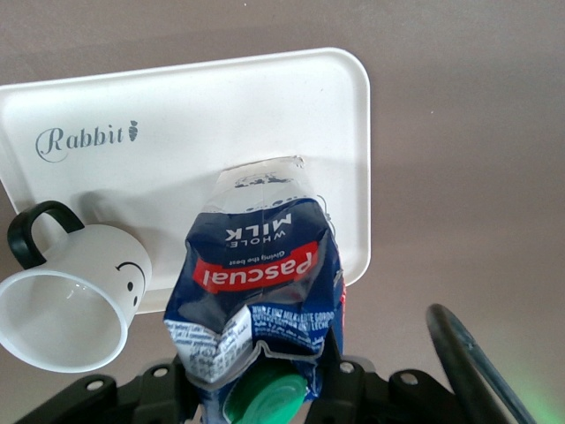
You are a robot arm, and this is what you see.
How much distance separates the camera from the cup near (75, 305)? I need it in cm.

The cup near (75, 305) has a depth from the camera of 30.3cm.

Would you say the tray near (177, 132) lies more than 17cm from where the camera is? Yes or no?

Yes.

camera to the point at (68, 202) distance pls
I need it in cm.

Relative to the camera, the point at (68, 202) sits at a depth of 29.9cm.

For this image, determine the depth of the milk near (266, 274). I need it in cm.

From the viewpoint of this photo, the milk near (266, 274) is 13.1cm away.

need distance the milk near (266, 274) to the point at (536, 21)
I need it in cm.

The milk near (266, 274) and the point at (536, 21) are 30.4cm apart.

